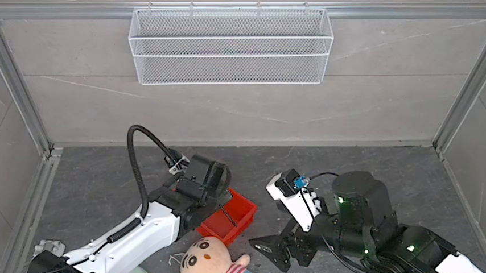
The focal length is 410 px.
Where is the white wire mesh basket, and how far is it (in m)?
(280, 50), 0.904 m
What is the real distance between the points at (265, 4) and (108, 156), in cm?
61.3
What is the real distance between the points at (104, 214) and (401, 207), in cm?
78.1
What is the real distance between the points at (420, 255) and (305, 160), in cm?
70.2
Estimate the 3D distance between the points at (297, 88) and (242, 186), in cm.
30.3
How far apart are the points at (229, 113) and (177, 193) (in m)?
0.57
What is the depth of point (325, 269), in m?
0.98
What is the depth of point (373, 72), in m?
1.09
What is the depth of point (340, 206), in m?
0.57
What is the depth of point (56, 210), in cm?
109.3
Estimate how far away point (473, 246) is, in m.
1.03
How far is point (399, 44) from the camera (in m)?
1.02
